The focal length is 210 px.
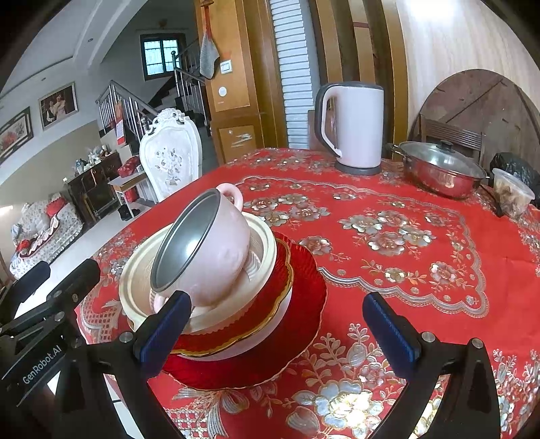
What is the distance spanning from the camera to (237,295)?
12.6 centimetres

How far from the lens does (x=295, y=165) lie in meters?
0.596

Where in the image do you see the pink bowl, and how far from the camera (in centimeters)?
[216,250], 13.3 centimeters

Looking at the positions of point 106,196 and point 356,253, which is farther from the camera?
point 106,196

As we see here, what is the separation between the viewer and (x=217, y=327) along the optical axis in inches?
4.92

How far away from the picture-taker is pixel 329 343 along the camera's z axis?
18.3 cm

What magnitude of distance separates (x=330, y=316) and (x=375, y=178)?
1.337 feet

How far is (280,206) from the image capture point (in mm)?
408

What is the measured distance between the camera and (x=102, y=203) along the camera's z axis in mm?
2413

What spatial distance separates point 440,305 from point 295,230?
24.9 cm

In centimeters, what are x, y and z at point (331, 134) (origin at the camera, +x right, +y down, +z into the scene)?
(15.2, -26.7, 50.7)

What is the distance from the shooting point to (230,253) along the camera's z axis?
141mm

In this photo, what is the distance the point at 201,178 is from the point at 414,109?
1.103 metres

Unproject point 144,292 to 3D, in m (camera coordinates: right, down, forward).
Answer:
(-0.118, 0.054, 0.156)

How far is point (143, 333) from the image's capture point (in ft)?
0.209

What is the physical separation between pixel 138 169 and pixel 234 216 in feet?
8.761

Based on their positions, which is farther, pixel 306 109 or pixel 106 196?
pixel 106 196

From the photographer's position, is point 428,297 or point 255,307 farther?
point 428,297
